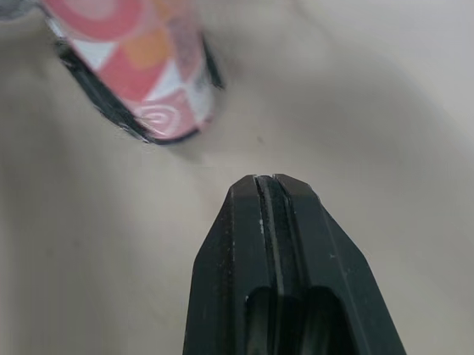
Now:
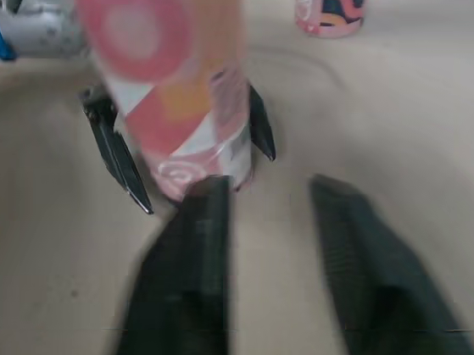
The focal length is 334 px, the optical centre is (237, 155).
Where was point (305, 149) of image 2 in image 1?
[261, 80]
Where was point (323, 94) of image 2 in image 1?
[273, 24]
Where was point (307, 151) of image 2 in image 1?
[263, 81]
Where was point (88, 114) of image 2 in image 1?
moved
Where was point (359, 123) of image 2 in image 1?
[306, 48]
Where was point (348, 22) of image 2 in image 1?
out of view
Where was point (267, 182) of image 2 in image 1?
[232, 114]
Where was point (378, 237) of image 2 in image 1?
on the gripper
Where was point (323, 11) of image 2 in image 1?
out of view
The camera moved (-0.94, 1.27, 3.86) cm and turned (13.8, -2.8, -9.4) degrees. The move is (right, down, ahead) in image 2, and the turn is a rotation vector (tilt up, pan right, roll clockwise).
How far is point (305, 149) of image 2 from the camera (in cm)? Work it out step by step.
Match in image 1: (261, 80)
Lens distortion: small
With the camera's turn undone = (261, 80) rotated by (-13.8, 2.8, 9.4) degrees = (282, 167)
Disparity in x = 282 − 305 = -23 px
Pixels from centre = 282 − 237 = 45 px
Depth = (focal length × move right − pixels from centre × move ahead) ÷ disparity = (334 × (-0.94) − 45 × 3.86) ÷ (-23) = (-313.96 − 173.7) ÷ (-23) = -487.66 ÷ (-23) = 21.2 cm
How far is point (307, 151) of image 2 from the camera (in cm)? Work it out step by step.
Match in image 1: (263, 81)
Lens distortion: small
With the camera's turn undone = (263, 81) rotated by (-13.8, 2.8, 9.4) degrees = (284, 169)
Disparity in x = 284 − 307 = -23 px
Pixels from centre = 284 − 237 = 47 px
Depth = (focal length × move right − pixels from centre × move ahead) ÷ disparity = (334 × (-0.94) − 47 × 3.86) ÷ (-23) = (-313.96 − 181.42) ÷ (-23) = -495.38 ÷ (-23) = 21.5 cm
